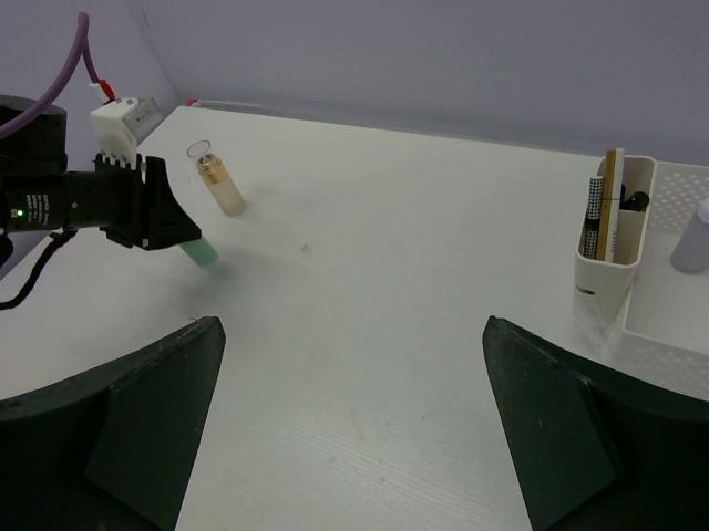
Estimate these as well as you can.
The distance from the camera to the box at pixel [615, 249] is 0.368 m.
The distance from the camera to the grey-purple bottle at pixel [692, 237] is 0.415 m.
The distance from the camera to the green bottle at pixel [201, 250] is 0.567 m.
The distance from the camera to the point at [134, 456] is 0.091 m.
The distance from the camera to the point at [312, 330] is 0.509 m.
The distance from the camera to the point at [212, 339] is 0.138 m.
